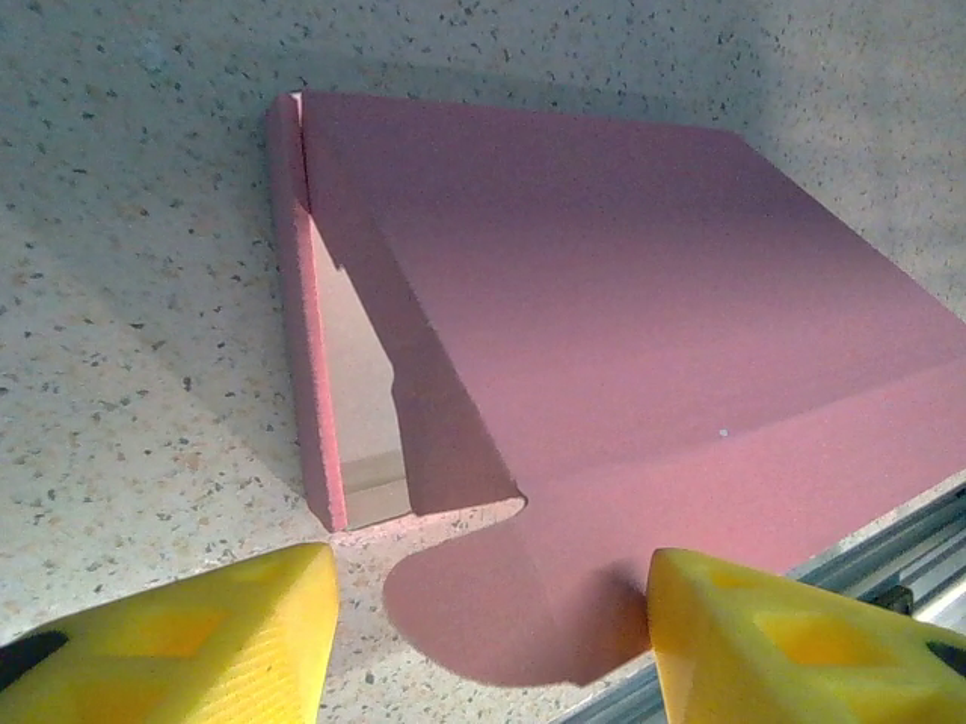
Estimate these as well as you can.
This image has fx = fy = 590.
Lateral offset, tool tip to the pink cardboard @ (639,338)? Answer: right: 3.5 centimeters
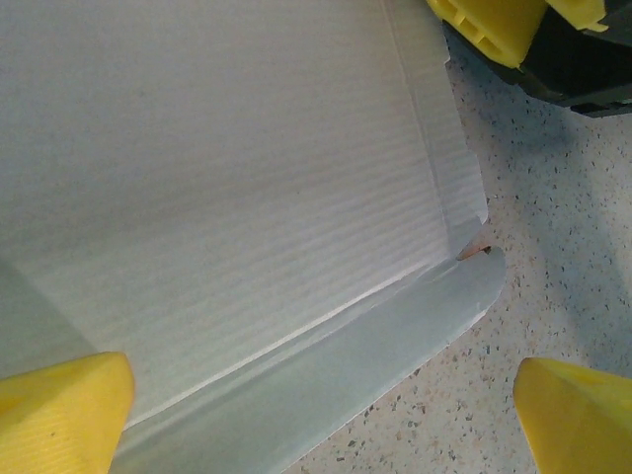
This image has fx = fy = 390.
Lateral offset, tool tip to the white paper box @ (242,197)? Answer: left: 2.4 centimeters
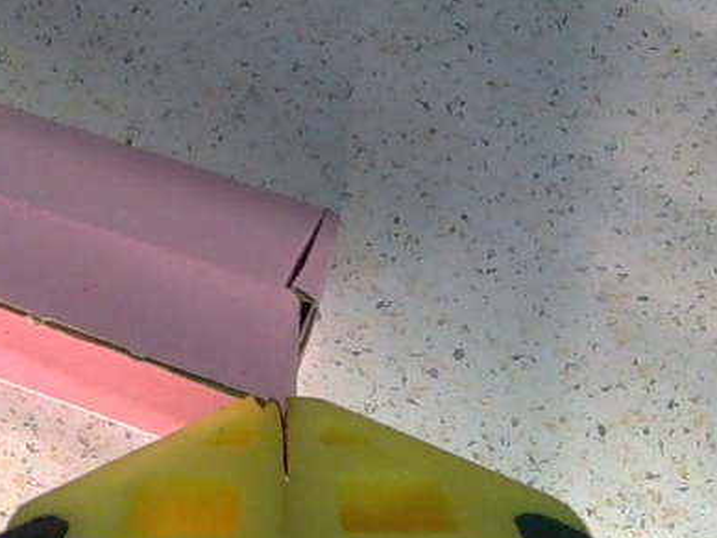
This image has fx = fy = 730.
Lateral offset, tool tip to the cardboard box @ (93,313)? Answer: left: 2.8 centimeters
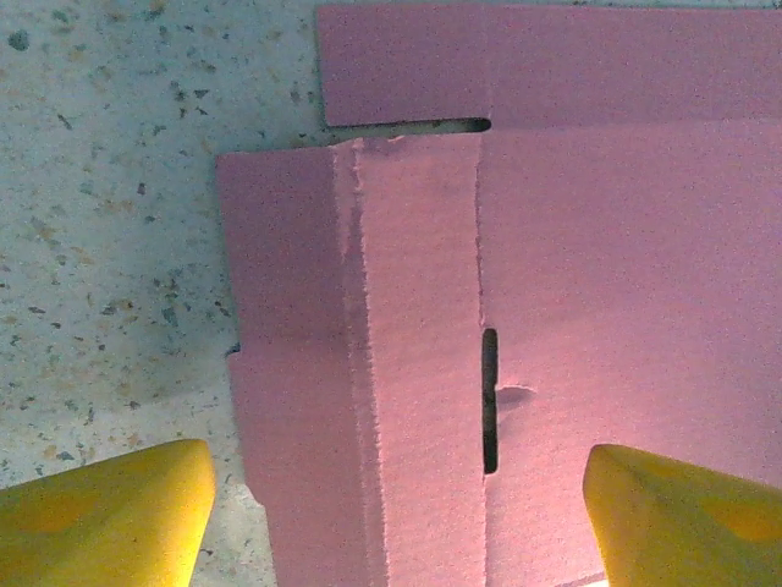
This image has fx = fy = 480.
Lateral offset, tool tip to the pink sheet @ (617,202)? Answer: right: 5.6 centimeters
